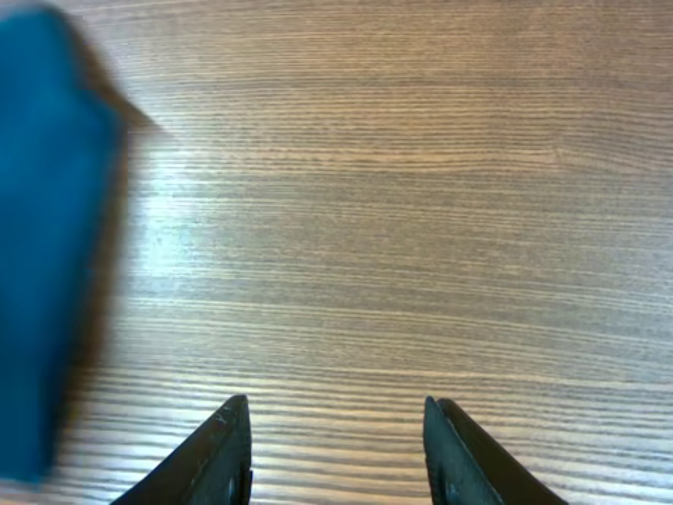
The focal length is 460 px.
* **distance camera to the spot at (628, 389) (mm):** 253
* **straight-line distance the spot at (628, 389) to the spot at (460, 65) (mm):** 211
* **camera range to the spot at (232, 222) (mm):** 286
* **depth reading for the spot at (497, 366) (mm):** 264
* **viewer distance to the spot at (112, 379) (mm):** 296
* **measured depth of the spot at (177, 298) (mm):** 290
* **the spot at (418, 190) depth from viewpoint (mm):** 270
